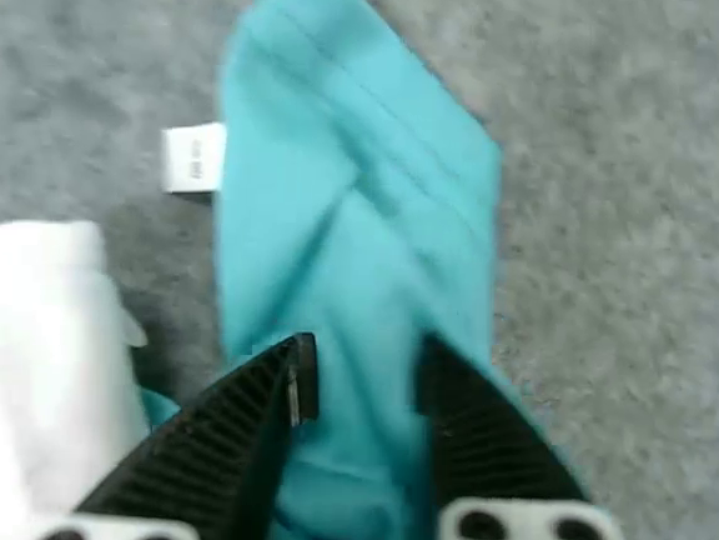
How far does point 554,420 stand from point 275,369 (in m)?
0.065

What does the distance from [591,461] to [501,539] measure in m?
0.069

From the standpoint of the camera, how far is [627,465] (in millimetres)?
135

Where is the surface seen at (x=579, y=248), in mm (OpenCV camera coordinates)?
(49, -5, 129)

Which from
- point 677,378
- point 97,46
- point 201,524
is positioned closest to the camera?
point 201,524

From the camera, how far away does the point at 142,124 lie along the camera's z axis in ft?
0.385

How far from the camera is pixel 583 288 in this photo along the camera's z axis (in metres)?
0.129

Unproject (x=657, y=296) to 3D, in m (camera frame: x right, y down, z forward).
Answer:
(0.068, 0.006, 0.133)

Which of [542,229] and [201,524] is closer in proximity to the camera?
[201,524]

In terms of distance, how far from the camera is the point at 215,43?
119 millimetres

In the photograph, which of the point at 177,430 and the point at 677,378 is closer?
the point at 177,430

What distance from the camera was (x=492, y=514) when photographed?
7.7 cm

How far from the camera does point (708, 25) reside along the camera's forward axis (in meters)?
0.132

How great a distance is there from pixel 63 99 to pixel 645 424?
0.482 feet

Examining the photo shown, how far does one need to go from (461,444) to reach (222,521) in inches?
1.52

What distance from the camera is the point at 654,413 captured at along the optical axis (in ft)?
0.444

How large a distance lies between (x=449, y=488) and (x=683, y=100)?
0.340 feet

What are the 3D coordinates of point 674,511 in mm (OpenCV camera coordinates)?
(74, 57, 139)

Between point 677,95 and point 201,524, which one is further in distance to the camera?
point 677,95

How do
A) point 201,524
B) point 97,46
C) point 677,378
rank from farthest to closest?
point 677,378 > point 97,46 > point 201,524

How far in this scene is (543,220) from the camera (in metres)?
0.126

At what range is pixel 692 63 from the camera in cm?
13.1

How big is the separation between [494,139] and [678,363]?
0.068m
